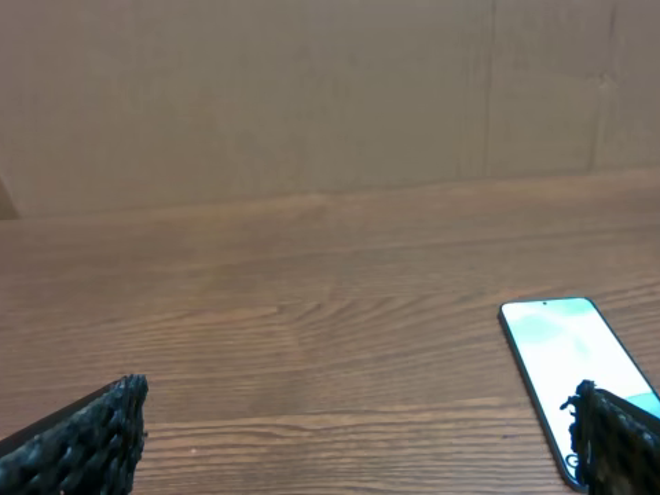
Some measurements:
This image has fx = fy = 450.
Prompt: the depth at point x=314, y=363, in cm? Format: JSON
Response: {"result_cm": 34.1}

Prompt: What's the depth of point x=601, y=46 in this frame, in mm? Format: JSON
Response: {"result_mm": 517}

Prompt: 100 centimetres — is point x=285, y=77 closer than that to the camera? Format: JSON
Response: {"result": true}

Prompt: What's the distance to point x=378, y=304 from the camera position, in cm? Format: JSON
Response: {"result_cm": 39.2}

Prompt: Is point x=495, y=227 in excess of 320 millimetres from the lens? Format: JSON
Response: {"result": true}

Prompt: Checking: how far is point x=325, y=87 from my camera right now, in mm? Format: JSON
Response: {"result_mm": 564}

